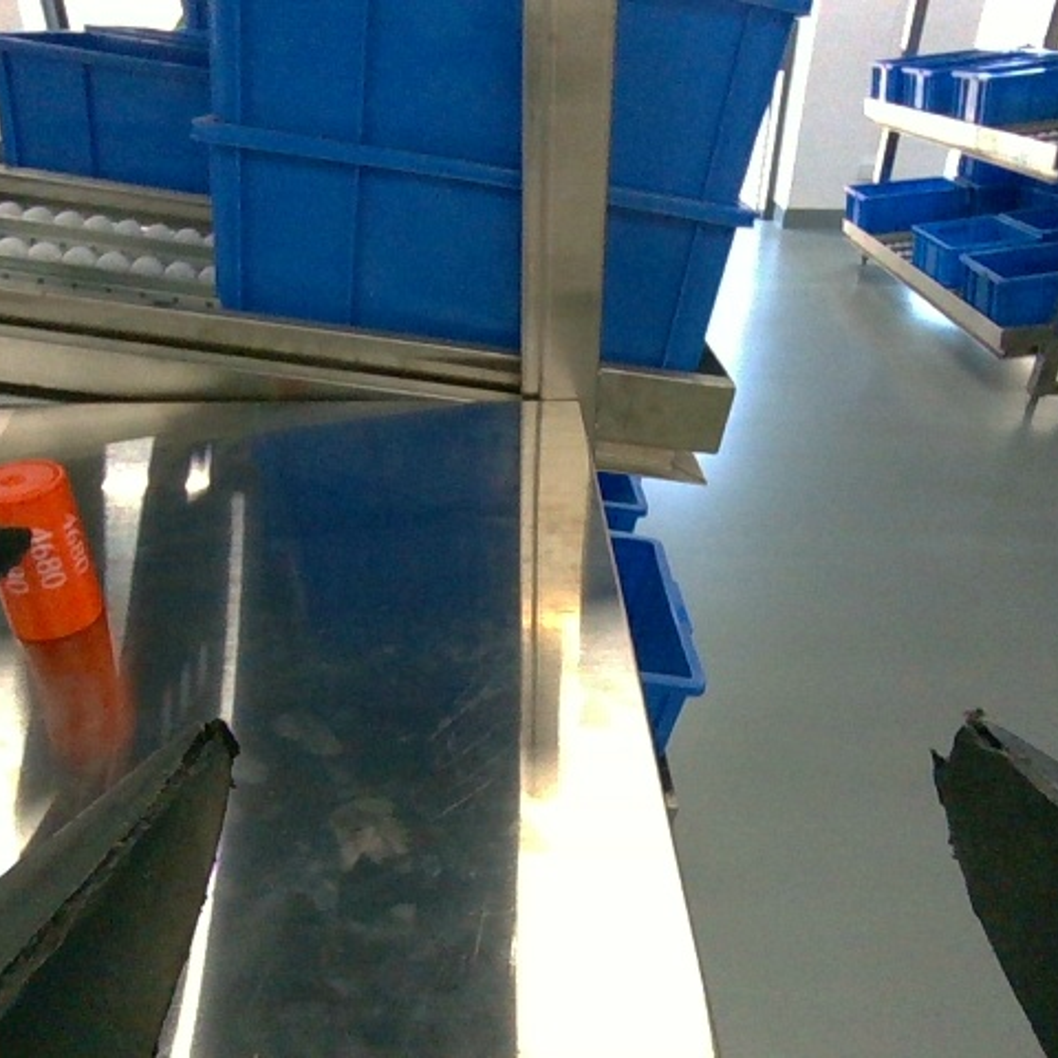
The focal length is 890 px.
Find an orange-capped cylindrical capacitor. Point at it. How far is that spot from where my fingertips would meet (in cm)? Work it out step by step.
Where the fingertips would meet: at (581, 747), depth ≈ 10.1 cm
Orange-capped cylindrical capacitor: at (49, 594), depth ≈ 44.8 cm
Ahead = object depth - fingertip depth = 44.8 - 10.1 = 34.7 cm
Right of the fingertips ≈ -23.9 cm
Down from the fingertips ≈ 0.1 cm
Distance = √(ahead² + right² + down²) = √(34.7² + (-23.9)² + 0.1²) = 42.1 cm
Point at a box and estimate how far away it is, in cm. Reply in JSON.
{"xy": [660, 629], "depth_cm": 122.1}
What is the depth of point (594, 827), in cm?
35.6
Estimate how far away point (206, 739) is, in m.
0.100
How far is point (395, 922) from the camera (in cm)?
31.7
